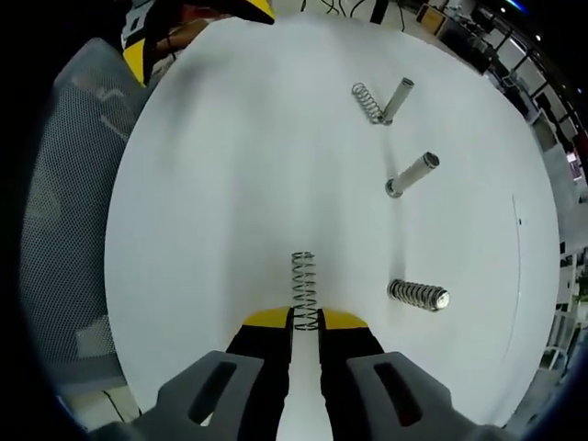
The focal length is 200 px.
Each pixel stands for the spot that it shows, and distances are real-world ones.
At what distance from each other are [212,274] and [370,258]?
121 mm

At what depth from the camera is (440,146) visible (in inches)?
6.69

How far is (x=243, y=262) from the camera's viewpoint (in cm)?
13.6

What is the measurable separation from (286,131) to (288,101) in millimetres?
41

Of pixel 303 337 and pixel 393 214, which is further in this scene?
pixel 393 214

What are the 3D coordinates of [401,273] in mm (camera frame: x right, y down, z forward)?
(81, 39, 141)

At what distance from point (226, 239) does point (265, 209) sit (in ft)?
0.123

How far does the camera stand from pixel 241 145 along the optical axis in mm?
153

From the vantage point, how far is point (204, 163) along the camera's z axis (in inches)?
5.85

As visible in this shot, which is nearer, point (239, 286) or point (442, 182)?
point (239, 286)

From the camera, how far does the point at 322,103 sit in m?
0.167

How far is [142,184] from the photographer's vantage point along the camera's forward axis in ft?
0.467

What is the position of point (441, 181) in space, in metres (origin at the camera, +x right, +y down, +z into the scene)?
(0.144, -0.045, 0.161)

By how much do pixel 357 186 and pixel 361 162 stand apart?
0.080ft

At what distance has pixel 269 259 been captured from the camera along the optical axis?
0.138 metres

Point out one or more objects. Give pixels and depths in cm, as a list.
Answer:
- loose spring (303, 280): 13.6 cm

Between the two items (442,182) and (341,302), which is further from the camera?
(442,182)

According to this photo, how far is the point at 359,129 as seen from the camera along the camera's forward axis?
16.4 cm
